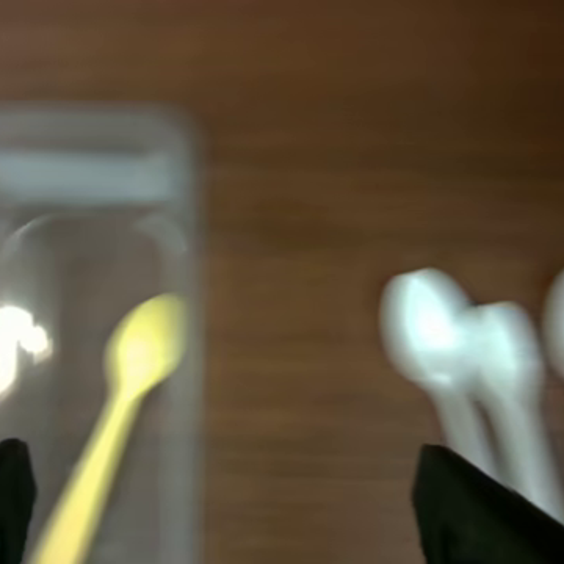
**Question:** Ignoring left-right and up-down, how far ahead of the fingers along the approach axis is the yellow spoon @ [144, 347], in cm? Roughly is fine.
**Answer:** 16 cm

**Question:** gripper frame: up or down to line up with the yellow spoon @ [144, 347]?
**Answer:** Down

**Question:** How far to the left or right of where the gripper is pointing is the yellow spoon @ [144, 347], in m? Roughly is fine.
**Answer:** Left 0.04 m

